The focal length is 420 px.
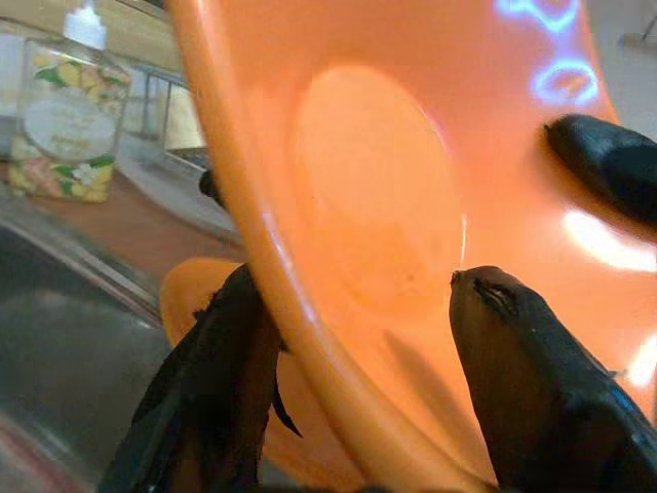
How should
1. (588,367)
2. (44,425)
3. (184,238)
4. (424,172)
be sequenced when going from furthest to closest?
(184,238)
(44,425)
(424,172)
(588,367)

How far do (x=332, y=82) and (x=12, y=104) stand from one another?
1.236 feet

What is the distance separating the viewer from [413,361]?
112mm

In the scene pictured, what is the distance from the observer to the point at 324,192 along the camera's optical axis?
115mm

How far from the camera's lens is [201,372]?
0.063 meters

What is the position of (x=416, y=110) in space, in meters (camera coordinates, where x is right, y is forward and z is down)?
(0.031, 0.154, -0.051)

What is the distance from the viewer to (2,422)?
30.9 centimetres

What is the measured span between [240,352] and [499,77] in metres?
0.156

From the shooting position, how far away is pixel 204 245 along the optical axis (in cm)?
39.1

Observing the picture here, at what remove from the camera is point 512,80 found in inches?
6.67

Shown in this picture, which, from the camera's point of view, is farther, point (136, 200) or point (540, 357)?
point (136, 200)

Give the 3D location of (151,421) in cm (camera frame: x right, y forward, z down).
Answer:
(-2.6, 5.9, 2.5)

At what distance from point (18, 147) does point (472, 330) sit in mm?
384

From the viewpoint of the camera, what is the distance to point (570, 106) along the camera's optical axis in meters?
0.178

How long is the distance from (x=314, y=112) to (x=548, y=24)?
4.51 inches

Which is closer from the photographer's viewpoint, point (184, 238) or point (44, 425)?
point (44, 425)

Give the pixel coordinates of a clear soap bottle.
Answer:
[67, 122]

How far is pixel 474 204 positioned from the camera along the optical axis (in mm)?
168
